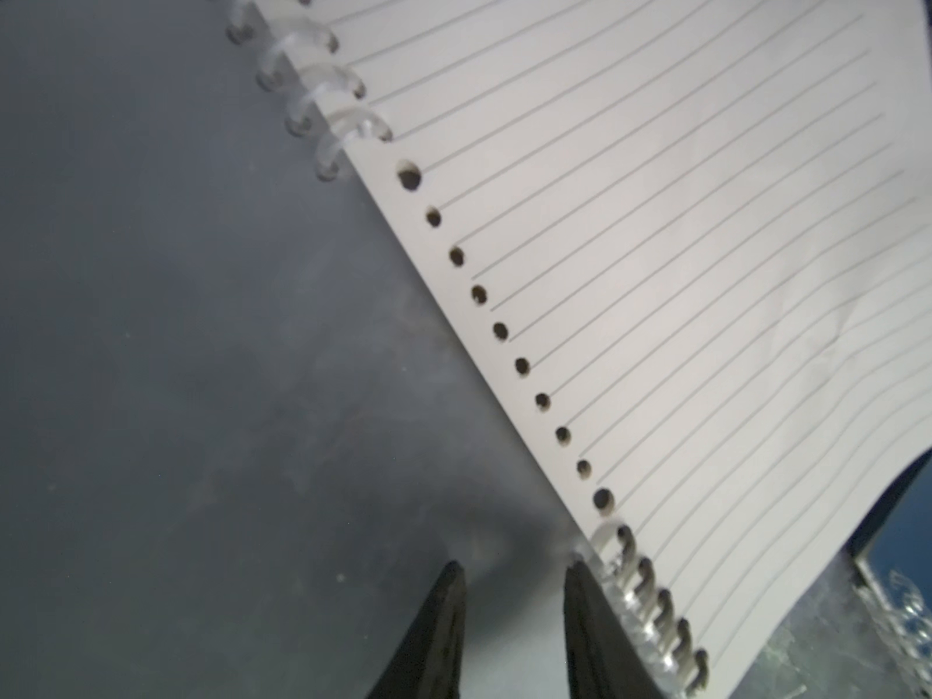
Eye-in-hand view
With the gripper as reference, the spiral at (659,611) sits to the right.
